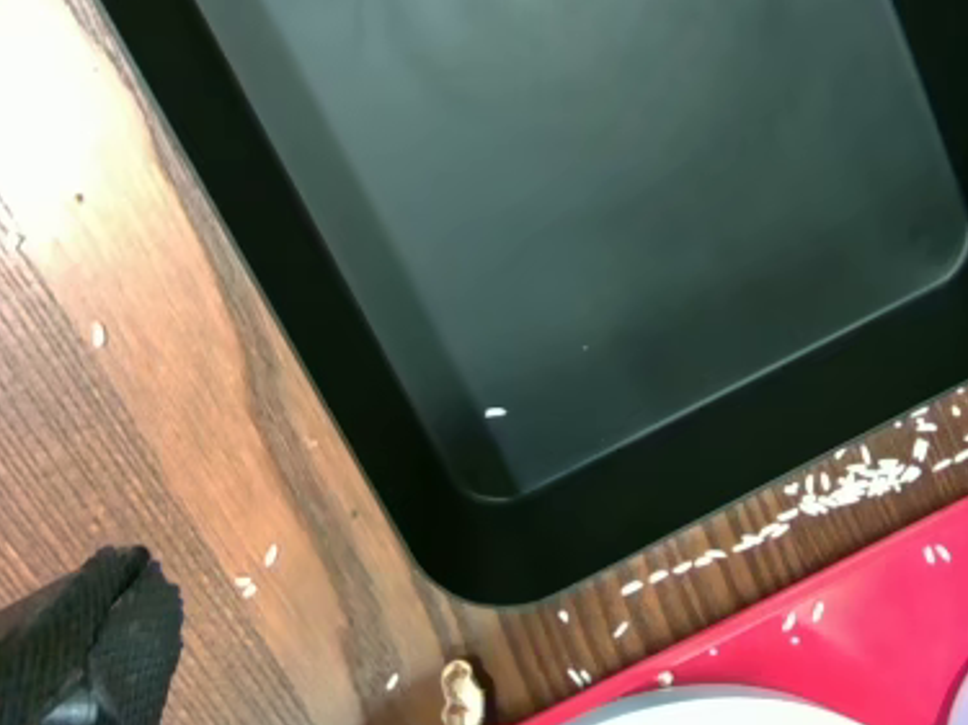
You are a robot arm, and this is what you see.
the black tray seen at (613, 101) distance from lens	22 centimeters
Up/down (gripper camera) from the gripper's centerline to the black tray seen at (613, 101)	up
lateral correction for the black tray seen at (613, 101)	right
